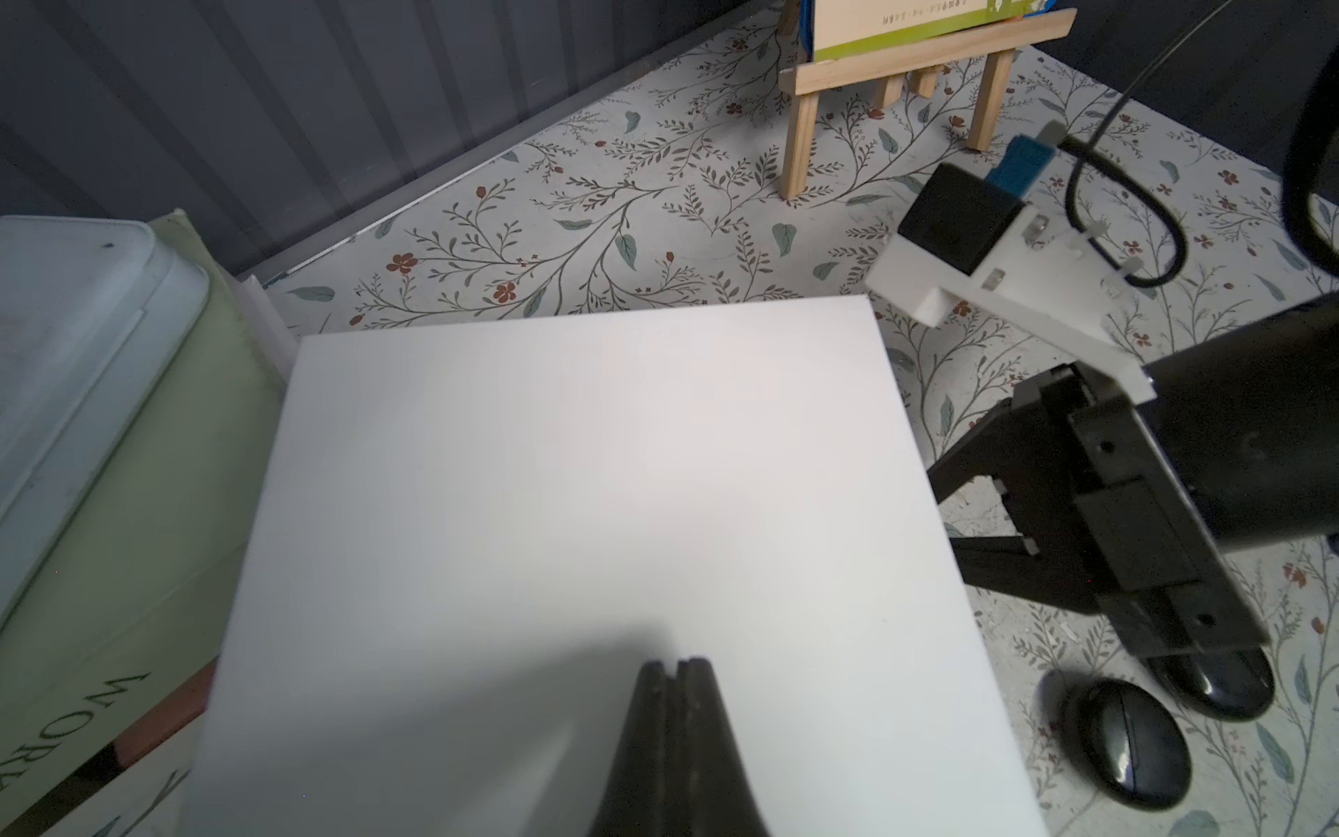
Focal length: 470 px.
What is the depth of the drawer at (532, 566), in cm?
10.7
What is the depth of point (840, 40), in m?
0.290
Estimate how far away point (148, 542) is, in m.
0.154
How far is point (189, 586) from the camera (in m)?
0.150
